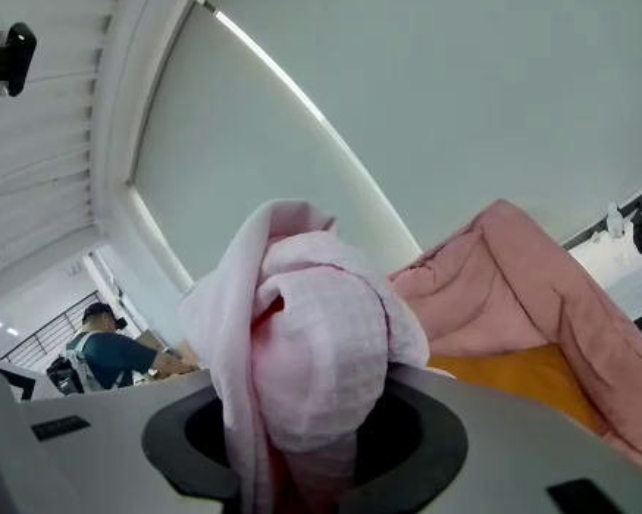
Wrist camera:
In camera coordinates, the spot at pixel <160, 291> has a depth of one hundred ninety-four centimetres.
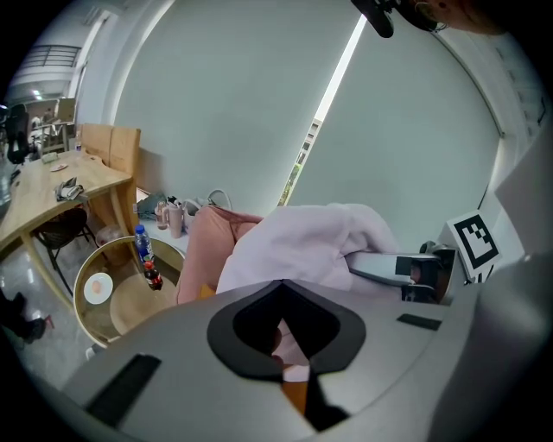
In camera coordinates, the spot at pixel <166, 243> has a depth of sixty centimetres.
